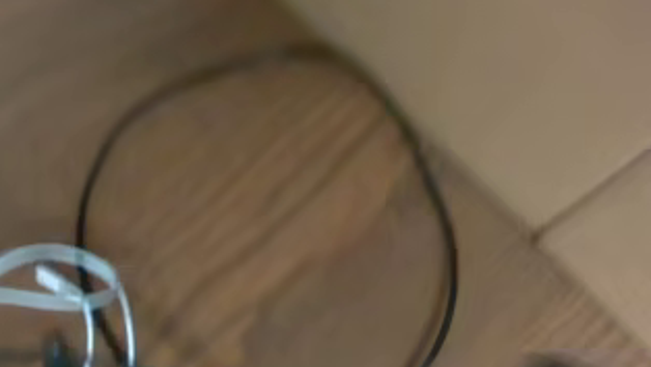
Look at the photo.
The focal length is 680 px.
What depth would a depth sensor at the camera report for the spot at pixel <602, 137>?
Around 32.0 cm.
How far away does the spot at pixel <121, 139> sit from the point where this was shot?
44.1 cm, roughly.
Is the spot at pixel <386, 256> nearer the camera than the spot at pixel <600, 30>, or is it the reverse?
The spot at pixel <600, 30>.
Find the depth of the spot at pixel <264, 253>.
The depth is 41.9 cm.
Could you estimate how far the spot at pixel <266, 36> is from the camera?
Maybe 47.5 cm.
